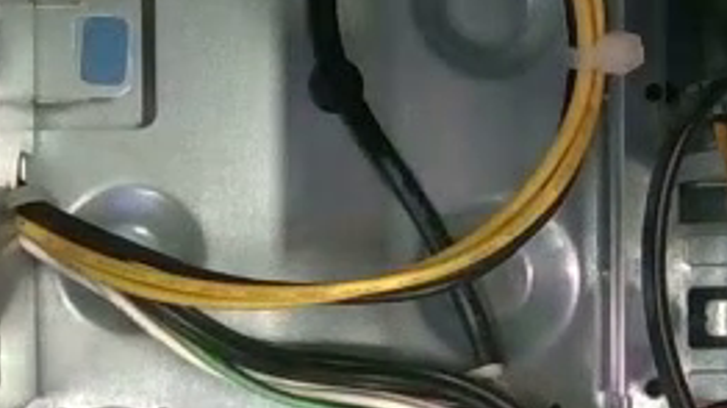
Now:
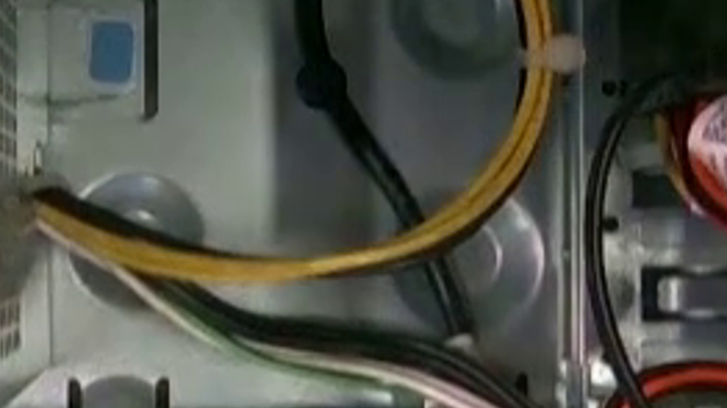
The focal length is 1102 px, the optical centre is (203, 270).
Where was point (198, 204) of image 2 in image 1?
[200, 220]
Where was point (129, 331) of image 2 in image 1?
[124, 359]
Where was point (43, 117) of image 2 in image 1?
[28, 123]
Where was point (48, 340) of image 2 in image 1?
[34, 371]
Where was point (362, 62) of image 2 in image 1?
[380, 63]
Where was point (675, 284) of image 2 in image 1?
[724, 307]
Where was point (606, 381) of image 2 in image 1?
out of view
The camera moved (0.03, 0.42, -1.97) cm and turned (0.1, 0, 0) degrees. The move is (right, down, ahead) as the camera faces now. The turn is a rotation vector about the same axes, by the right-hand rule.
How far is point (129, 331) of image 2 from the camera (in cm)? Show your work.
In image 1: (124, 359)
Lens distortion: small
Without the rotation = (124, 359) rotated by (-0.1, 0, 0) degrees = (124, 361)
Shift in y = 361 - 331 = 30 px
Pixels from centre = 361 - 270 = 91 px
Depth = (focal length * move down - pixels from centre * move ahead) / shift = (1102 * 0.42 - 91 * (-1.97)) / 30 = (462.84 - (-179.27)) / 30 = 642.11 / 30 = 21.4 cm
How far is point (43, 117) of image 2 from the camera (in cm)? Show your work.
In image 1: (28, 123)
Lens distortion: small
Without the rotation = (28, 123) rotated by (-0.1, 0, 0) degrees = (28, 125)
Shift in x = 28 - 43 = -15 px
Pixels from centre = 28 - 203 = -175 px
Depth = (focal length * move right - pixels from centre * move ahead) / shift = (1102 * 0.03 - (-175) * (-1.97)) / (-15) = (33.06 - 344.75) / (-15) = -311.69 / (-15) = 20.8 cm
